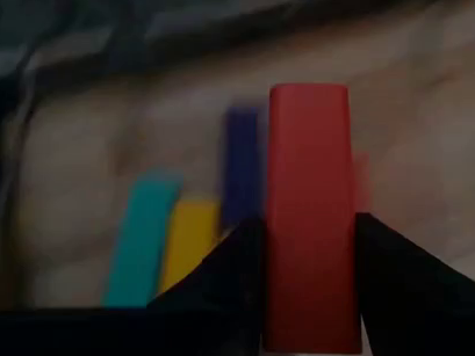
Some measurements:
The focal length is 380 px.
Query: How should I move — left/right, up/down — so the gripper aims at the long red bar seen at 309,179? Reply in plain English.
Result: The sideways and vertical offset from the gripper's axis to the long red bar seen at 309,179 is 2 millimetres left and 18 millimetres up.
